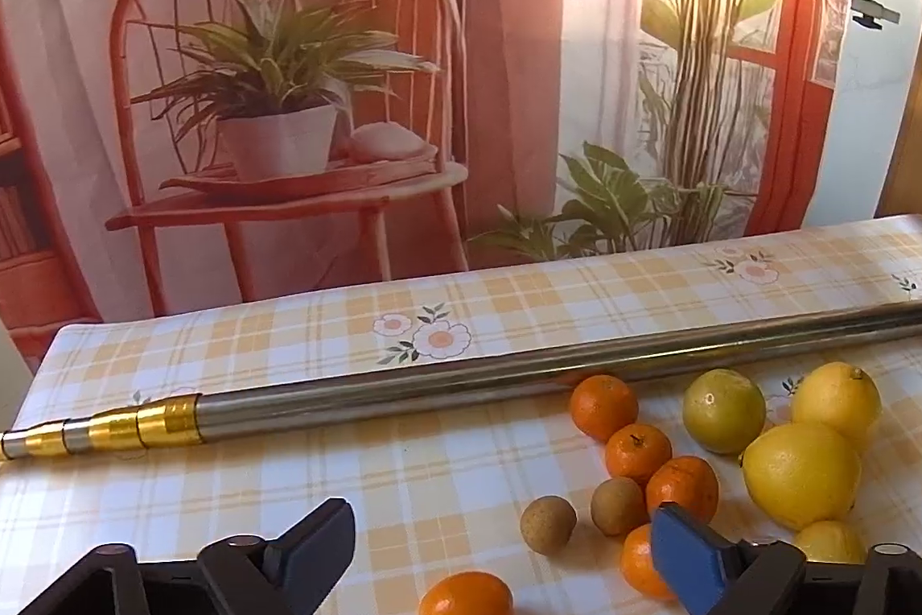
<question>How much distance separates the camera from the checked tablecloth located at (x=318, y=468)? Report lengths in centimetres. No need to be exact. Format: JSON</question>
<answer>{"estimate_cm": 32}</answer>
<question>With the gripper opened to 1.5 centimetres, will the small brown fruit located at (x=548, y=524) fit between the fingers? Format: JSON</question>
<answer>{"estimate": false}</answer>
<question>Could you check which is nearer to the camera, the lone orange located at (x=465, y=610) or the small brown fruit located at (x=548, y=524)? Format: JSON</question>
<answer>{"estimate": "lone orange"}</answer>
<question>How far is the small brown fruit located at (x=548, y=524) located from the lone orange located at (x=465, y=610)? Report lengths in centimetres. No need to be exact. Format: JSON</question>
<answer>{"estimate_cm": 6}</answer>
